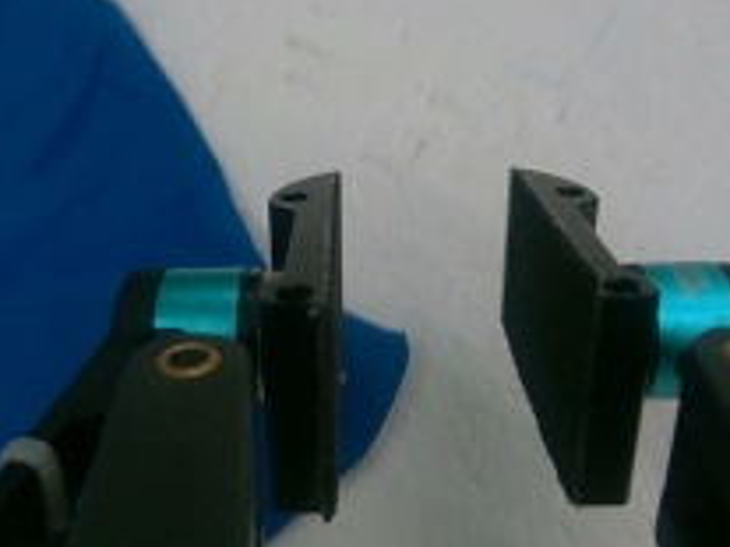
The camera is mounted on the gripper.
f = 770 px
For the spot at <424, 8> and the spot at <488, 538>, whose distance to the camera is larger? Answer in a sentence. Between the spot at <424, 8> and the spot at <488, 538>, the object deeper in the scene is the spot at <424, 8>.
The spot at <424, 8> from the spot at <580, 174>, distance? Answer in a sentence. distance from the spot at <424, 8> to the spot at <580, 174> is roughly 2.3 inches
If I'm looking through this camera, how far away is the spot at <520, 485>? Answer in a sentence. The distance from the camera to the spot at <520, 485> is 5.1 inches.
Report the point-to-point distance between the spot at <488, 538> and the spot at <453, 93>. Answer in a sentence. From the spot at <488, 538> to the spot at <453, 93> it is 3.6 inches.
how about the spot at <453, 79>, is it farther than 4 inches from the camera
Reply YES or NO. YES
Depth of the spot at <125, 100> from the viewer? Answer in a sentence. Measured from the camera, the spot at <125, 100> is 6.7 inches away.
what depth is the spot at <453, 93> at
Answer in a sentence. Measured from the camera, the spot at <453, 93> is 6.5 inches away.
Depth to the spot at <580, 174>, please. Answer in a sentence. From the lens, the spot at <580, 174> is about 6.0 inches away.
